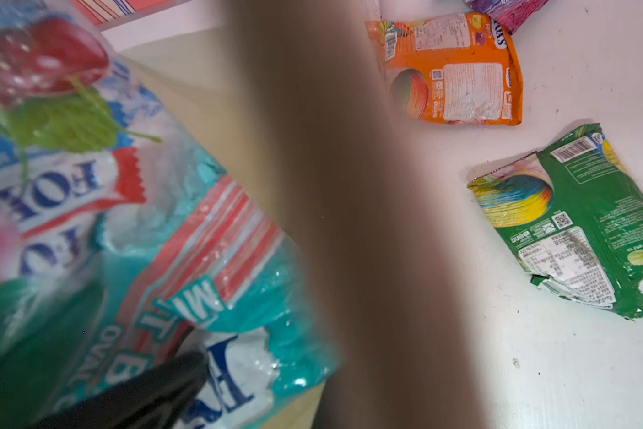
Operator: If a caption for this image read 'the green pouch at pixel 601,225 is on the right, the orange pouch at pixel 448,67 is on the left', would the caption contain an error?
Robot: no
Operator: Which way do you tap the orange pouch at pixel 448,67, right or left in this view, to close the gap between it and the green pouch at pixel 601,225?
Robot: right
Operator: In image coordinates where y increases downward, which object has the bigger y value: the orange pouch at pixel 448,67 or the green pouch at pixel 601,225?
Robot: the green pouch
